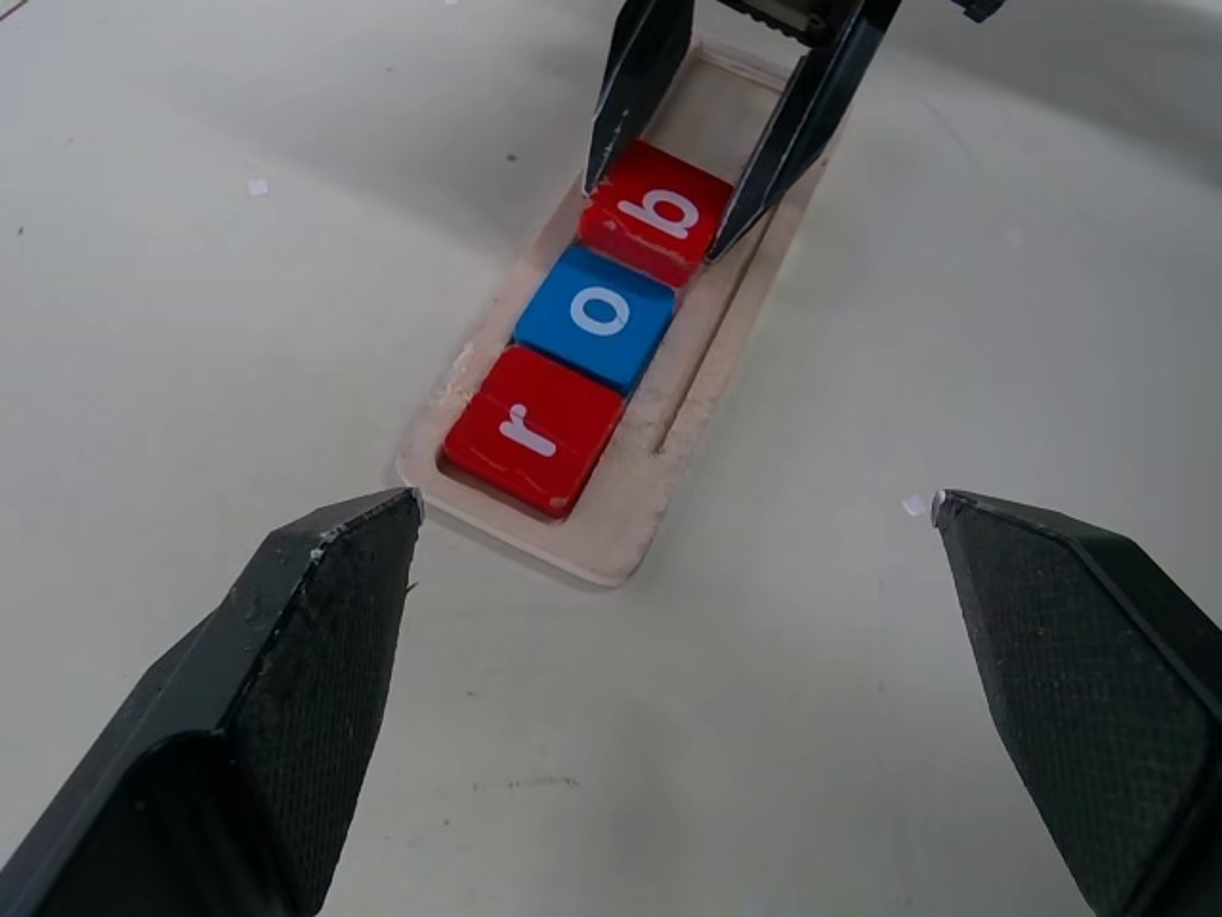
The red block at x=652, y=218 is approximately 3.1 centimetres in width.
